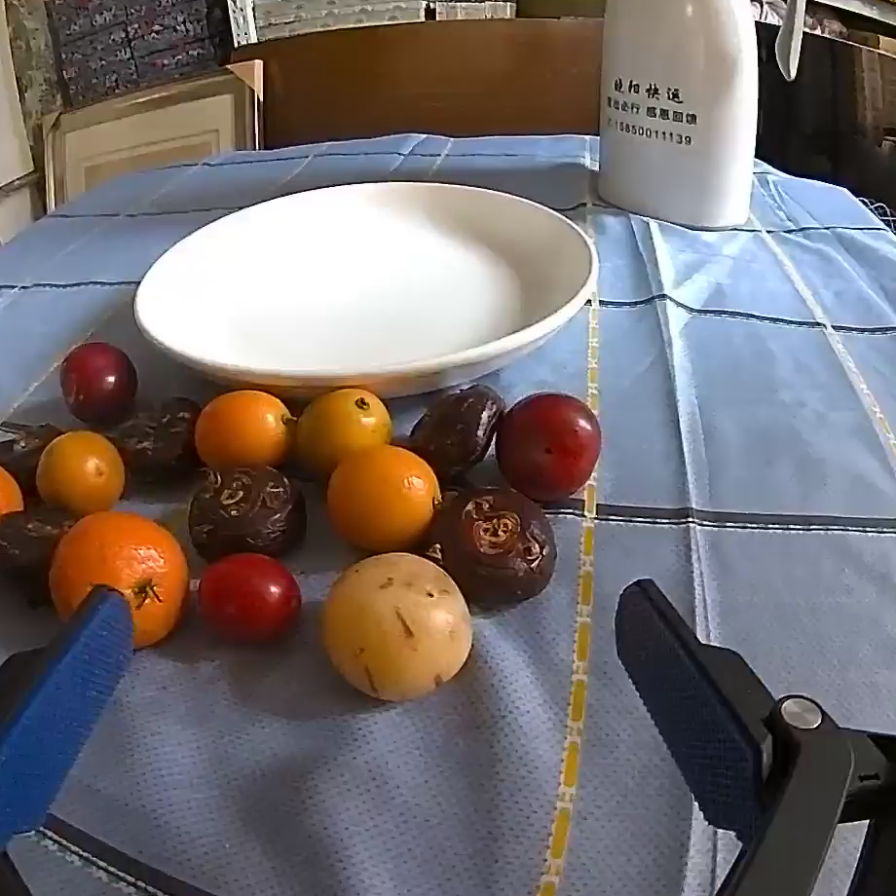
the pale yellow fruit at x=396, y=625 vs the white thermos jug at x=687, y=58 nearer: the pale yellow fruit
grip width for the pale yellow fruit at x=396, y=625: 4.0 cm
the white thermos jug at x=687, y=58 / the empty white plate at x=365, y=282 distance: 30.5 cm
